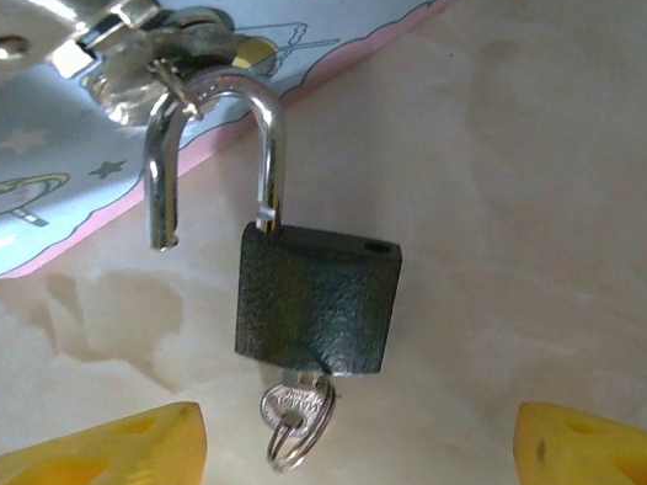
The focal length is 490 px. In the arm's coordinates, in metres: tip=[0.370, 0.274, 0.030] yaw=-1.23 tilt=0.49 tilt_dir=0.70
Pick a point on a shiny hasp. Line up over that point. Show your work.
Shiny hasp: at (74, 0)
Going straight down, the gripper lands at: (375, 398)
Offset right in the image ≈ -0.023 m
Offset up in the image ≈ 0.063 m
Image right, in the arm's axes = (cos(yaw), sin(yaw)) = (cos(-1.23), sin(-1.23)) = (0.334, -0.942)
Image up, in the arm's axes = (-sin(yaw), cos(yaw)) = (0.942, 0.334)
Move = offset right × image right + offset up × image up = -0.023 × (0.334, -0.942) + 0.063 × (0.942, 0.334) = (0.052, 0.043) m
Goal = tip + move = (0.370, 0.274) + (0.052, 0.043) = (0.422, 0.317) m
Length of the move = √(0.052² + 0.043²) = 0.067 m
Lined up before moving (within 0.02 m)? 0.067 ≥ 0.02, so no
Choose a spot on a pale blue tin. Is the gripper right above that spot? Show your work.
Pale blue tin: at (37, 179)
Going straight down, the gripper lands at: (375, 398)
Offset right in the image ≈ -0.054 m
Offset up in the image ≈ 0.048 m
Image right, in the arm's axes = (cos(yaw), sin(yaw)) = (cos(-1.23), sin(-1.23)) = (0.334, -0.942)
Image up, in the arm's axes = (-sin(yaw), cos(yaw)) = (0.942, 0.334)
Move = offset right × image right + offset up × image up = -0.054 × (0.334, -0.942) + 0.048 × (0.942, 0.334) = (0.027, 0.067) m
Goal = tip + move = (0.370, 0.274) + (0.027, 0.067) = (0.397, 0.341) m
Length of the move = √(0.027² + 0.067²) = 0.072 m
Lined up (within 0.02 m)? 0.072 ≥ 0.02, so no
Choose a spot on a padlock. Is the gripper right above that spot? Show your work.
Padlock: at (320, 294)
Going straight down, the gripper lands at: (375, 398)
Offset right in the image ≈ -0.007 m
Offset up in the image ≈ 0.026 m
Image right, in the arm's axes = (cos(yaw), sin(yaw)) = (cos(-1.23), sin(-1.23)) = (0.334, -0.942)
Image up, in the arm's axes = (-sin(yaw), cos(yaw)) = (0.942, 0.334)
Move = offset right × image right + offset up × image up = -0.007 × (0.334, -0.942) + 0.026 × (0.942, 0.334) = (0.022, 0.015) m
Goal = tip + move = (0.370, 0.274) + (0.022, 0.015) = (0.392, 0.289) m
Length of the move = √(0.022² + 0.015²) = 0.027 m
Lined up (within 0.02 m)? 0.027 ≥ 0.02, so no
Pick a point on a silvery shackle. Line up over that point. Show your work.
Silvery shackle: at (268, 154)
Going straight down, the gripper lands at: (375, 398)
Offset right in the image ≈ -0.015 m
Offset up in the image ≈ 0.053 m
Image right, in the arm's axes = (cos(yaw), sin(yaw)) = (cos(-1.23), sin(-1.23)) = (0.334, -0.942)
Image up, in the arm's axes = (-sin(yaw), cos(yaw)) = (0.942, 0.334)
Move = offset right × image right + offset up × image up = -0.015 × (0.334, -0.942) + 0.053 × (0.942, 0.334) = (0.045, 0.032) m
Goal = tip + move = (0.370, 0.274) + (0.045, 0.032) = (0.415, 0.306) m
Length of the move = √(0.045² + 0.032²) = 0.055 m
Lined up before moving (within 0.02 m)? 0.055 ≥ 0.02, so no
